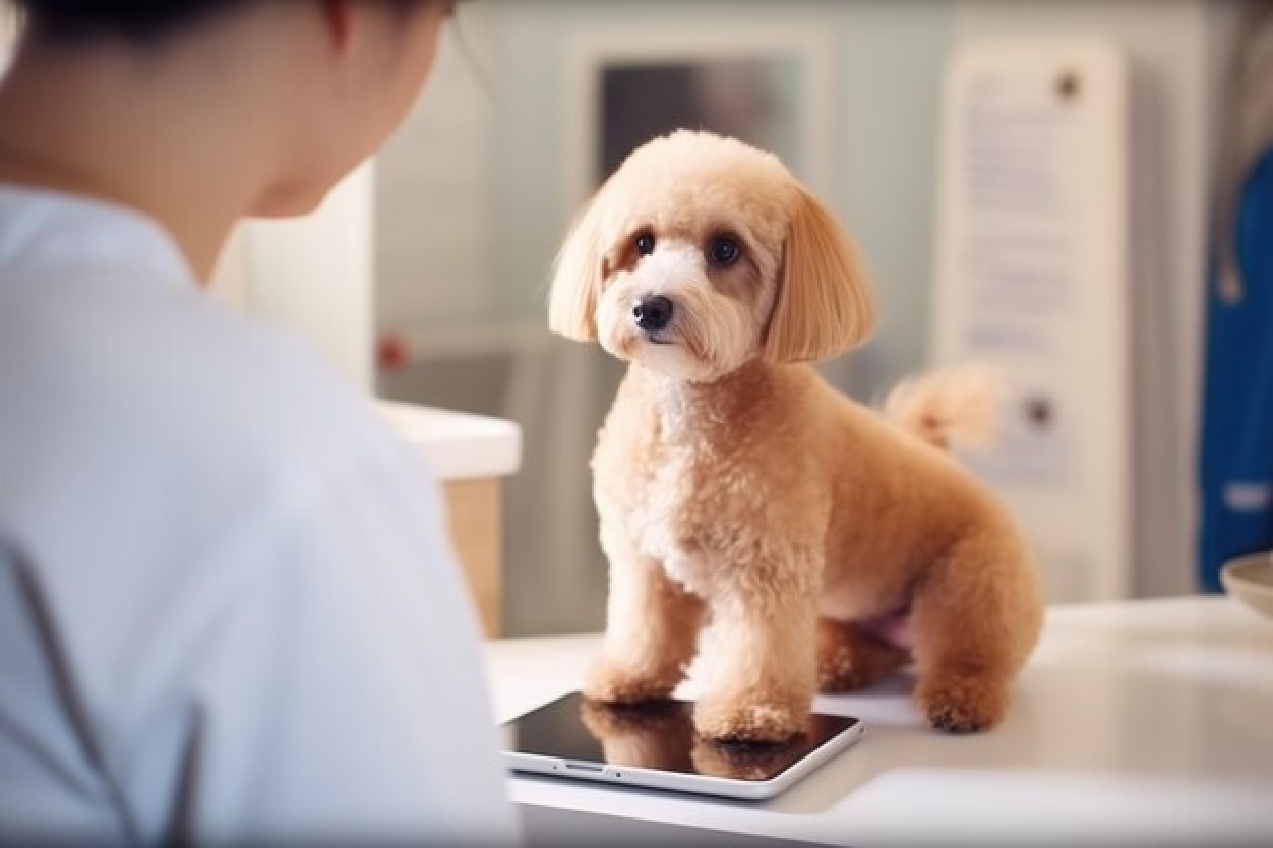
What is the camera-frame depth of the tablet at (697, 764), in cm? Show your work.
Edge pixels: (502, 725), (834, 757)
True span across the view ≈ 18.5 cm
Apparent span = √((834 - 502)² + (757 - 725)²) = 334 px
Focal length ≈ 2870 px
Distance = focal length × true span / apparent span = 2870 × 18.5 / 334 = 159.0 cm
